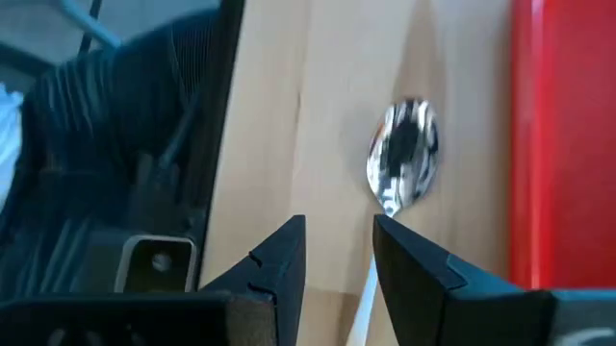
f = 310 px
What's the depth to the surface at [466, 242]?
0.149 metres
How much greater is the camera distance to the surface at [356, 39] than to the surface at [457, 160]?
0.038 metres
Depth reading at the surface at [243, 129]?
0.210 metres
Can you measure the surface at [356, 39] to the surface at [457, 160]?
0.099 metres
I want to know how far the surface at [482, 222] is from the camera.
0.149 metres
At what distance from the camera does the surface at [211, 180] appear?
0.206 metres
